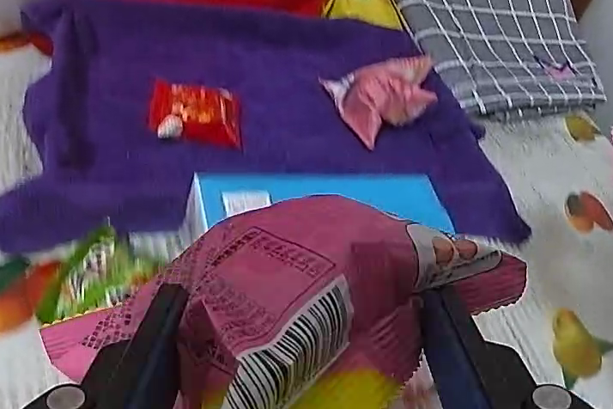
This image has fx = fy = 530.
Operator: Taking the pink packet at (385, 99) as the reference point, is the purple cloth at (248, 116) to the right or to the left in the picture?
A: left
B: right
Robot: A
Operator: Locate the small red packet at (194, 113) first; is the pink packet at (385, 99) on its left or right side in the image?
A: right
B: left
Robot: A
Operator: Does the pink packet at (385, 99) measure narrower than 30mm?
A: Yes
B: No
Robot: B
